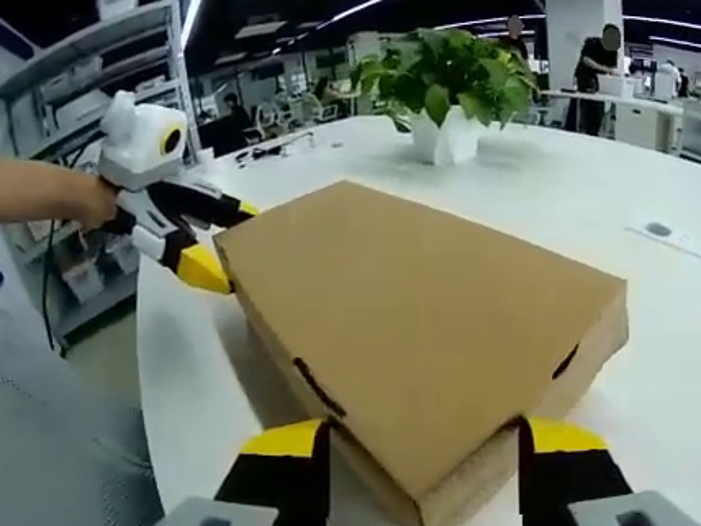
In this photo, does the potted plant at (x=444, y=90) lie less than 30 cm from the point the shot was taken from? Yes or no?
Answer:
no
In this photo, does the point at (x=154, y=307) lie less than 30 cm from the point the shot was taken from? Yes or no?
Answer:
no
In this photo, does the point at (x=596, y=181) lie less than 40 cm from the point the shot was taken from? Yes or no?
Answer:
no
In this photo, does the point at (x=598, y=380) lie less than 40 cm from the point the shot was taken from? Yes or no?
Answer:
yes
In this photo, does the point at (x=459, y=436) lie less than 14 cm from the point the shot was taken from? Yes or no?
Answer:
yes
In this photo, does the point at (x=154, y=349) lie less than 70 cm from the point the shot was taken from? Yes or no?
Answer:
yes
